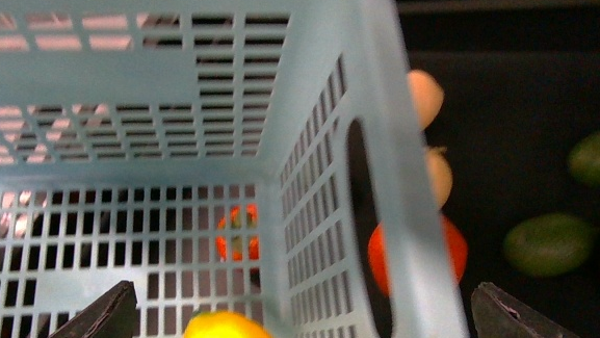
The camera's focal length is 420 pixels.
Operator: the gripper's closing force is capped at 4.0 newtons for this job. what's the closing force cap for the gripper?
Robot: the closing force is capped at 4.0 newtons.
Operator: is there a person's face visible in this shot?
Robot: no, there isn't
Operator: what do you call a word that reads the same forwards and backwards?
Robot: a palindrome
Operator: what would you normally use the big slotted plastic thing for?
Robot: holding or storing items
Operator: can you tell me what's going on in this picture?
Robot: a pale blue slotted plastic basket fills much of the view, with a yellow item showing at the bottom and some red, orange and green produce-like objects around it on a dark surface.
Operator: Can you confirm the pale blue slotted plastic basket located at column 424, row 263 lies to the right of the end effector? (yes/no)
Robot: yes
